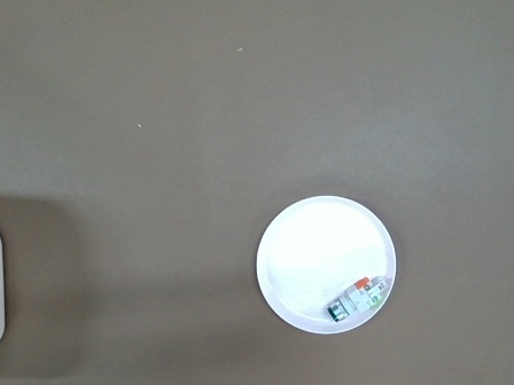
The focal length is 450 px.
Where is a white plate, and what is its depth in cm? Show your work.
Pixel: (326, 243)
Endpoints: (257, 265), (395, 265)
Size in the image = 395 - 257 = 138 px
True size: about 18.4 cm
Depth = focal length * true size / size in the image = 450 * 18.4 / 138 = 60.0 cm
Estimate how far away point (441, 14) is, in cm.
56.9
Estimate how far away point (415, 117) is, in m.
0.583
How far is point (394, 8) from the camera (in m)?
0.570
